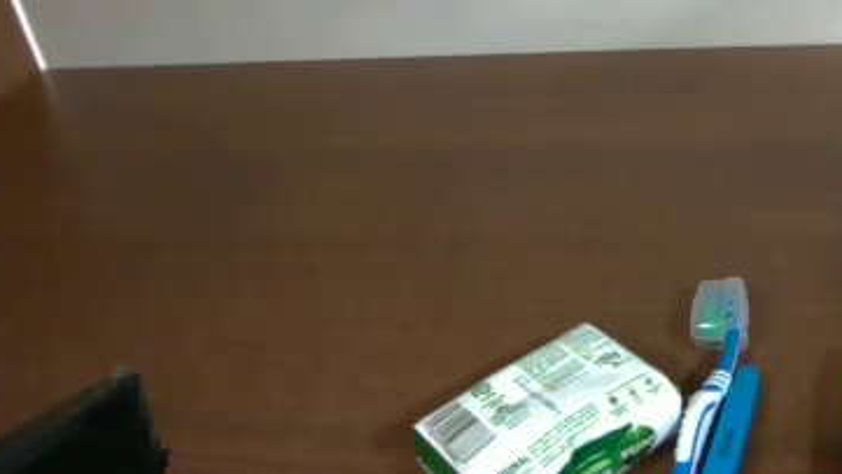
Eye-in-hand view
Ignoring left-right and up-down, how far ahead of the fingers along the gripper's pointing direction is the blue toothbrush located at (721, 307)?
Something like 19.5 cm.
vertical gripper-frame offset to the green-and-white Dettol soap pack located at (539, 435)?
Target offset 13.1 cm down.
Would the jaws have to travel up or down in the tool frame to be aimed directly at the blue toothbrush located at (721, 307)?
You'd move down.
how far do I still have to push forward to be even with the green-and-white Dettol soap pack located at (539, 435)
Something like 11.7 cm.
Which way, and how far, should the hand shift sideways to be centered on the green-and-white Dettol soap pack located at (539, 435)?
0.4 cm right.
